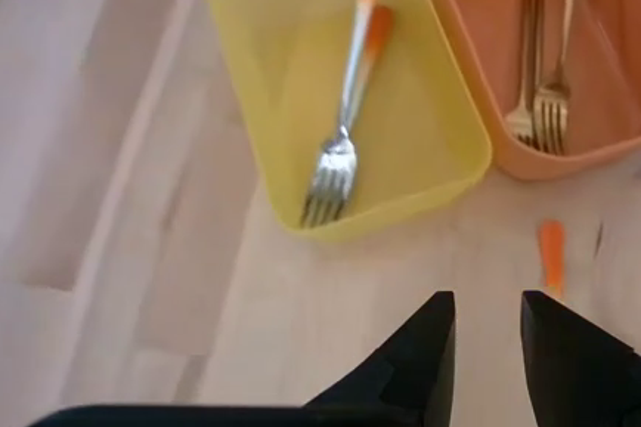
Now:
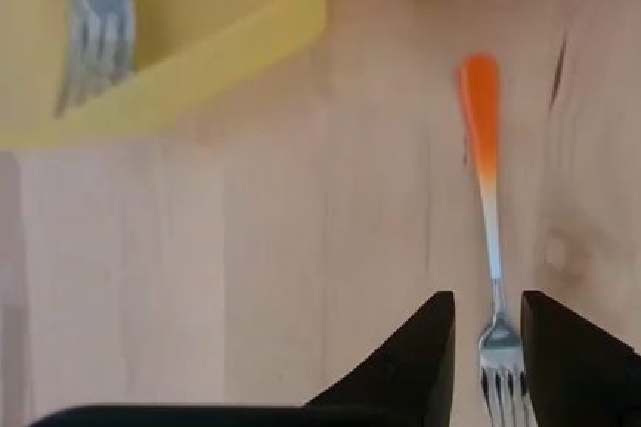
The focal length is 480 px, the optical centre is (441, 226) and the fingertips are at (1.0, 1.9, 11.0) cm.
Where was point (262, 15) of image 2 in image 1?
[464, 186]
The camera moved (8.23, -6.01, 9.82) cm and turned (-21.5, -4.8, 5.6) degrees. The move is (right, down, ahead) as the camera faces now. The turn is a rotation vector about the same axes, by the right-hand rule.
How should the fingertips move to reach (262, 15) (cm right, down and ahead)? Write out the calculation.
In image 1: (464, 186)
Lens distortion: small
Corrected for the turn = (464, 186) rotated by (21.5, 4.8, -5.6) degrees = (496, -16)
Shift in x = 496 - 262 = 234 px
Pixels from centre = 496 - 441 = 55 px
Depth = (focal length * move right - pixels from centre * move ahead) / shift = (480 * 8.23 - 55 * 9.82) / 234 = (3950.4 - 540.1) / 234 = 3410.3 / 234 = 14.6 cm
Right of the camera = (x - centre x) * depth / focal length = (262 - 441) * 14.6 / 480 = -5.4 cm
Down from the camera = (y - centre y) * depth / focal length = (15 - 226) * 14.6 / 480 = -6.4 cm
From the fingertips = (right, down, depth) - fingertips = (-5.4, -6.4, 14.6) - (1.0, 1.9, 11.0) = (-6.4, -8.3, 3.6) cm
Between the fingers? no
